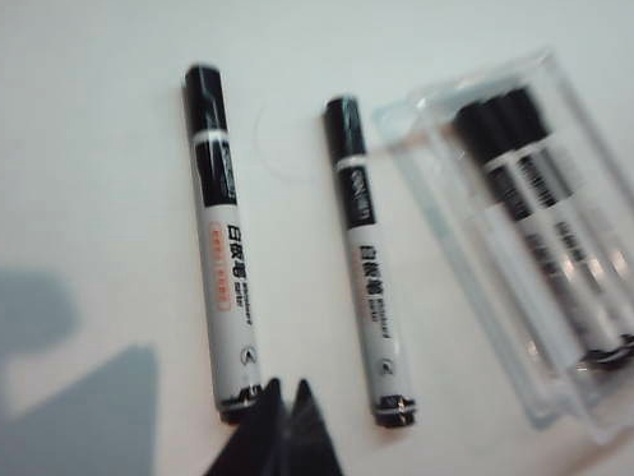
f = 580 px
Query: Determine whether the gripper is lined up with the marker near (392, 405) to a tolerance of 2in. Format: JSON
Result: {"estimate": false}
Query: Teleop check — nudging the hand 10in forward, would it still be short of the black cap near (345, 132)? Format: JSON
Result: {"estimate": false}
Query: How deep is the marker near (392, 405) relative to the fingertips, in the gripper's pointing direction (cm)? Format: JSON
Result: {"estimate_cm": 8.8}
